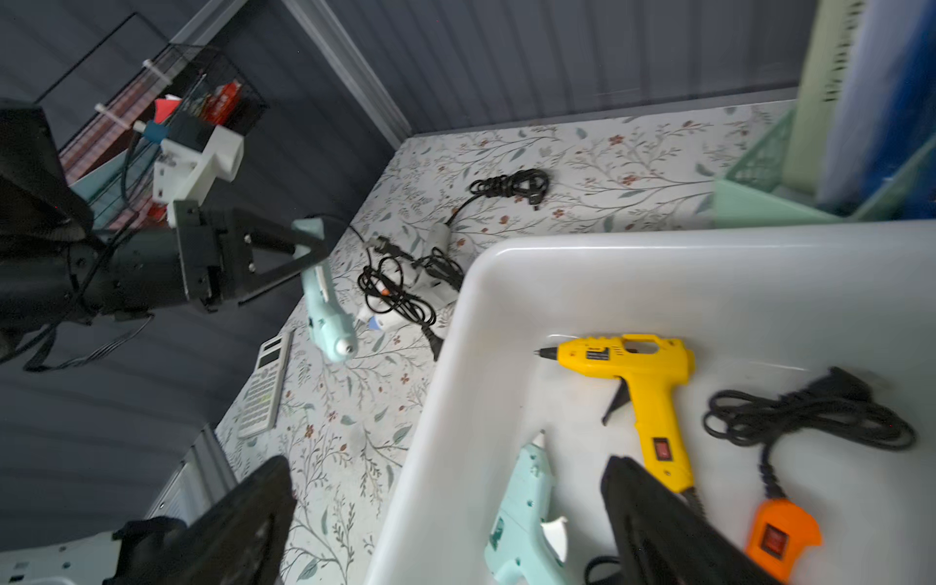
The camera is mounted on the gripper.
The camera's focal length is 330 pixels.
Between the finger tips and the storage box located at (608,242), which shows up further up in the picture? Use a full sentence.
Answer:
The storage box located at (608,242) is further up in the picture.
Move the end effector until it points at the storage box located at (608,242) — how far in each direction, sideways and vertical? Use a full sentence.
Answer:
The planar move that aligns the end effector with the storage box located at (608,242) is 4.5 in to the right and 0.2 in up.
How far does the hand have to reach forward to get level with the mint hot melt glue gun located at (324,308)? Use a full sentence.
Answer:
Looking down the gripper's axis, the fingertips are behind the mint hot melt glue gun located at (324,308) by 7.0 in.
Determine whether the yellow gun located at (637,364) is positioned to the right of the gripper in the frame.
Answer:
Yes
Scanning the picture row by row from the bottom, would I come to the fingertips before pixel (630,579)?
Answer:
No.
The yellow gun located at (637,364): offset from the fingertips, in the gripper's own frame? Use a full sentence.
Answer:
It's 6.1 in to the right, 3.6 in down and 6.3 in forward in the gripper's frame.
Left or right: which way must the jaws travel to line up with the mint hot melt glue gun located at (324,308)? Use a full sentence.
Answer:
To grasp the mint hot melt glue gun located at (324,308), the jaws have to slide left.
